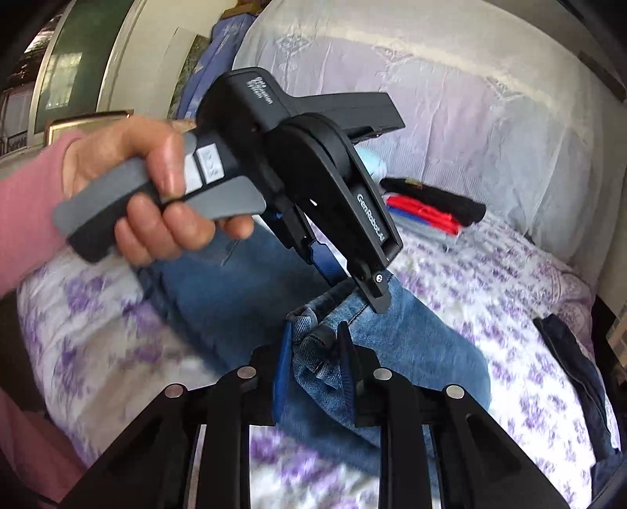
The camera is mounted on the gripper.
(1) Between the bed at x=450, y=280 and the jeans at x=243, y=289, what's closest to the camera?
Solution: The jeans.
(2) So how far away from us is the point at x=352, y=470 in this picture? No need to be exact.
Solution: About 0.10 meters.
(3) Which of the point at x=496, y=337 and the point at x=224, y=191 is the camera farther from?
Solution: The point at x=496, y=337.
(4) what depth is the point at x=163, y=295 at
No need to be exact.
Solution: About 0.16 meters.
(5) What is the direct line distance between the jeans at x=243, y=289 and the point at x=224, y=191? No need to be exact.
Solution: About 0.11 meters.
